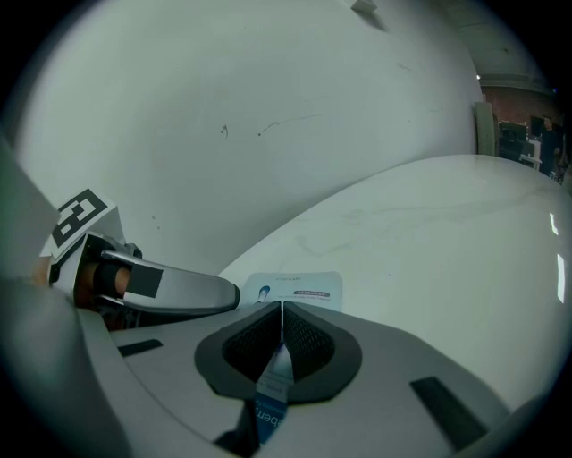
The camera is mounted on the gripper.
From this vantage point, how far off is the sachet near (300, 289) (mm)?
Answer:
The camera is 133 mm from the sachet near (300, 289).
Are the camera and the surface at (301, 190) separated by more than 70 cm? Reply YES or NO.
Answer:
NO.
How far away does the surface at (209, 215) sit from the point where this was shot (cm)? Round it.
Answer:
Estimated at 27 cm.
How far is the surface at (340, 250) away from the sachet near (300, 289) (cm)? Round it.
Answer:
It's about 7 cm.
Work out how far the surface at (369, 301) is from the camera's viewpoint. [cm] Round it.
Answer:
About 9 cm.
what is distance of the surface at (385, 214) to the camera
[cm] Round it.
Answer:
17 cm from the camera.
